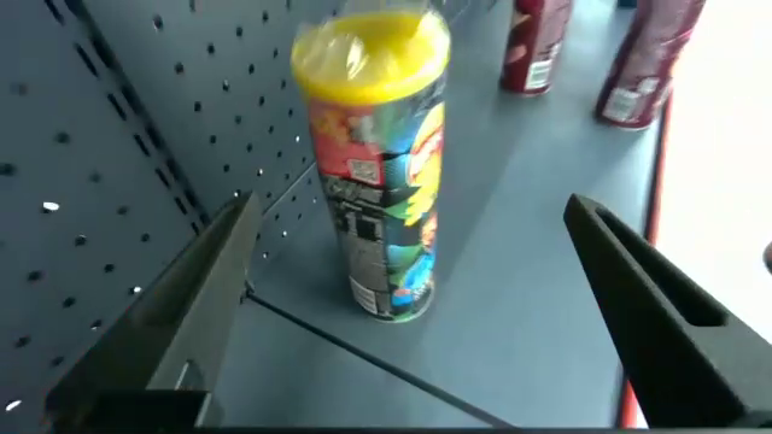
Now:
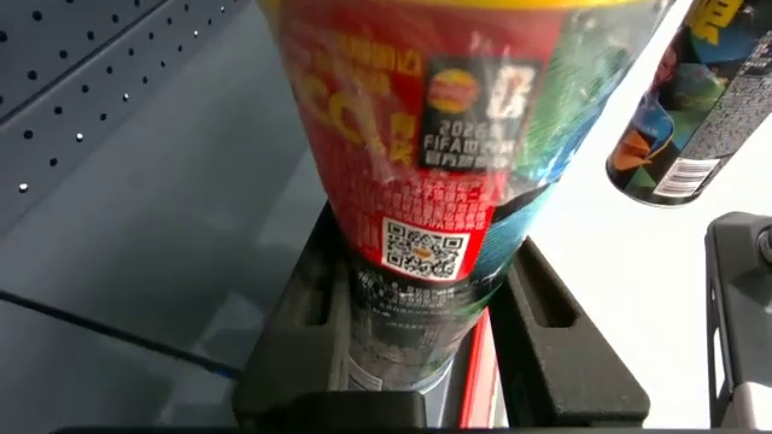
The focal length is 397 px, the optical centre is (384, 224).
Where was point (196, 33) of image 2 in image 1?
hidden
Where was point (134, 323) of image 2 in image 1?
[364, 351]
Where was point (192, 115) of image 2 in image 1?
hidden
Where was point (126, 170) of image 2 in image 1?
hidden
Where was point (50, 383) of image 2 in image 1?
[314, 384]
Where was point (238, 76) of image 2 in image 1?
hidden
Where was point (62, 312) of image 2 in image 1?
[315, 335]
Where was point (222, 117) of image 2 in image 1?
hidden
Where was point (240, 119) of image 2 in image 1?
hidden
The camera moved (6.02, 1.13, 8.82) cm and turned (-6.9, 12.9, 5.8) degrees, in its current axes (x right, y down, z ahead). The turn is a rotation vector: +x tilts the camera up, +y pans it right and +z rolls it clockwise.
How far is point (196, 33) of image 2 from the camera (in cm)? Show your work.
In image 1: hidden, so can't triangulate
Depth: about 38.1 cm
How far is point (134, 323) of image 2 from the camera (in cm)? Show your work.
In image 1: (364, 351)
Lens distortion: small
Without the rotation = (364, 351) rotated by (6.9, -12.9, -5.8) degrees = (285, 309)
Parallax in x = 285 - 134 = 151 px
Pixels from centre = 285 - 384 = -99 px
Depth = (focal length * move right - pixels from centre * move ahead) / parallax = (397 * 6.02 - (-99) * 8.82) / 151 = (2389.94 - (-873.18)) / 151 = 3263.12 / 151 = 21.6 cm
